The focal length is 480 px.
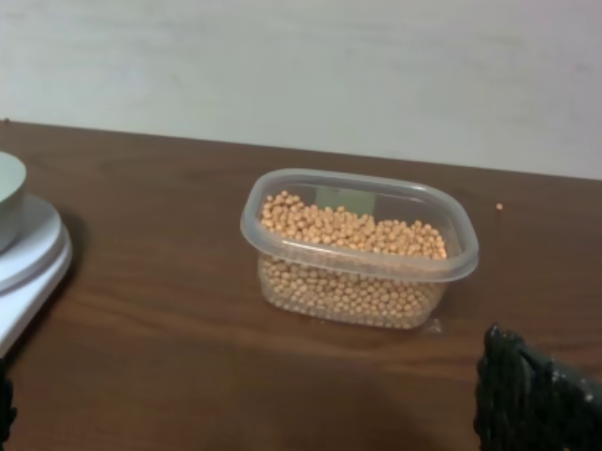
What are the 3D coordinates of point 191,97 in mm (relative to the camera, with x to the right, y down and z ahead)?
(-140, -164, 590)

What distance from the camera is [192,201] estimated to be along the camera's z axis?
46.9 cm

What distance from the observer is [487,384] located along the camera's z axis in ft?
0.306

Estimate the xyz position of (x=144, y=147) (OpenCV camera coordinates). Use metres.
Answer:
(-0.194, -0.097, 0.567)

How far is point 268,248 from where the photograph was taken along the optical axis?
306 millimetres

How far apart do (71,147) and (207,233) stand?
261 mm

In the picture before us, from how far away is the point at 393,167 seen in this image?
596mm

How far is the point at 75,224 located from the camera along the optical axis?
41.4 cm

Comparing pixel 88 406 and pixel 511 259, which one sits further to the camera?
pixel 511 259

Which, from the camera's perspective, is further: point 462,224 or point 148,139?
point 148,139

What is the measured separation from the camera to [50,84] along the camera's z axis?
0.583 meters

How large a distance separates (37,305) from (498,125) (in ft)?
1.775

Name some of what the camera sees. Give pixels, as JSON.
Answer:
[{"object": "clear plastic tub", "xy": [359, 249]}]

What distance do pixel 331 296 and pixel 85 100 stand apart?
1.495 ft

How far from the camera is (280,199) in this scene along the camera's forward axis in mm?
372

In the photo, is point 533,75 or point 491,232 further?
point 533,75

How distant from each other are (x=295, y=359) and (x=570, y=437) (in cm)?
24.9

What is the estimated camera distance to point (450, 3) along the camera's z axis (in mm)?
536
